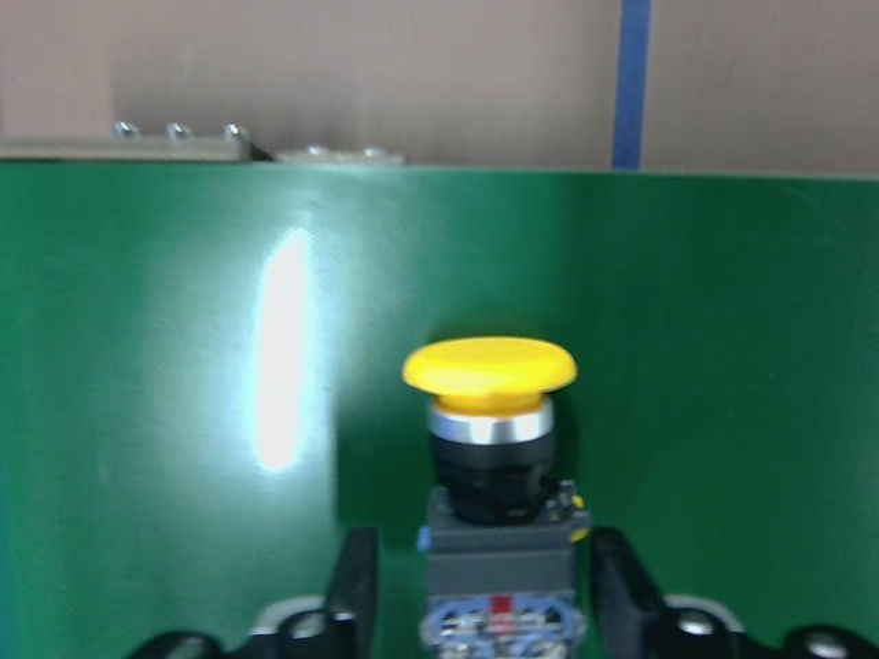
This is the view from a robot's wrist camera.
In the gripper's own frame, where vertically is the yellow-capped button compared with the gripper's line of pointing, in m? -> up by 0.048 m
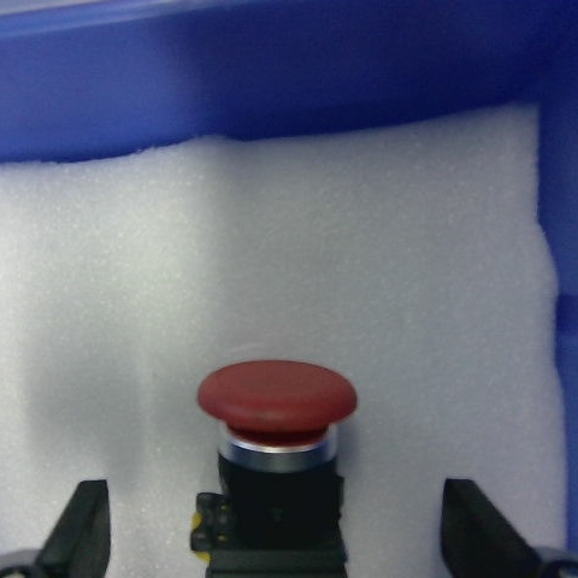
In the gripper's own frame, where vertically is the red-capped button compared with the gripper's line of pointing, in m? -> up by 0.036 m
